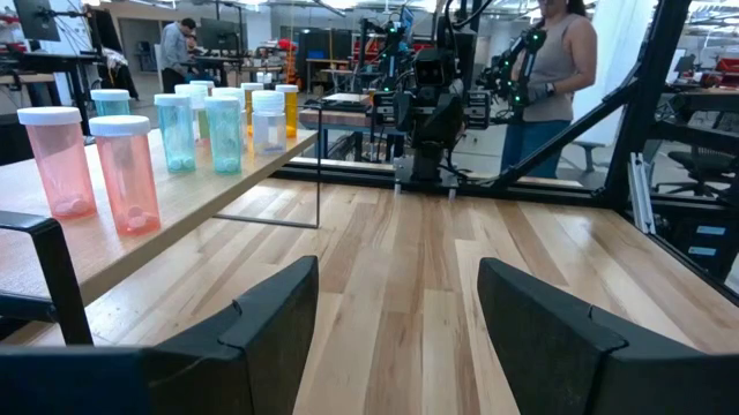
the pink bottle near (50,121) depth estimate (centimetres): 20
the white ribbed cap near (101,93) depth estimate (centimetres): 30
